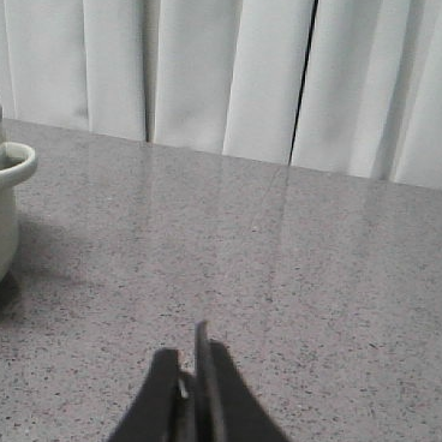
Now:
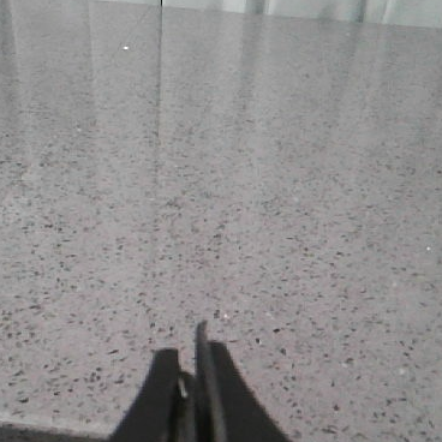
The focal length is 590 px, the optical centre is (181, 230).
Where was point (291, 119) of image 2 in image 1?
[414, 343]
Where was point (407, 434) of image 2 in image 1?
out of view
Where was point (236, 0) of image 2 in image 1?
[362, 166]
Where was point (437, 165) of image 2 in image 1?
out of view
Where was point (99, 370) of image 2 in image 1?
out of view
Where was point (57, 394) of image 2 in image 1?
out of view
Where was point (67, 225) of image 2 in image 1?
out of view
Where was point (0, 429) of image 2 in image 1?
out of view
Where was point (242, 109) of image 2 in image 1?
[365, 325]
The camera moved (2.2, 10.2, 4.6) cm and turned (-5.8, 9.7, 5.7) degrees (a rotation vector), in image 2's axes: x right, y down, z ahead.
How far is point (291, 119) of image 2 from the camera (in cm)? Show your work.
Same point in image 1: (414, 343)
Lens distortion: small
Without the rotation = (414, 343) rotated by (5.8, -9.7, -5.7) degrees = (309, 261)
Disparity in y = 261 - 119 = 142 px
Pixels from centre = 261 - 230 = 31 px
Depth = (focal length * move down - pixels from centre * move ahead) / disparity = (590 * 10.2 - 31 * 4.6) / 142 = (6018 - 142.6) / 142 = 5875.4 / 142 = 41.4 cm
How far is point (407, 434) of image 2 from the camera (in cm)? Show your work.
Same point in image 1: out of view, so can't triangulate
Depth by eye ~ 18.9 cm
